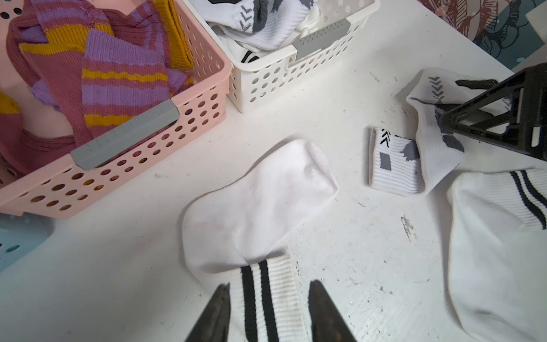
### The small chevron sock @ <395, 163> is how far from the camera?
Depth: 27.4 centimetres.

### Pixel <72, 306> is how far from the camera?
Depth: 19.0 centimetres.

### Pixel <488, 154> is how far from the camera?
Depth: 31.2 centimetres.

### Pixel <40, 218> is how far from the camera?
Depth: 19.8 centimetres.

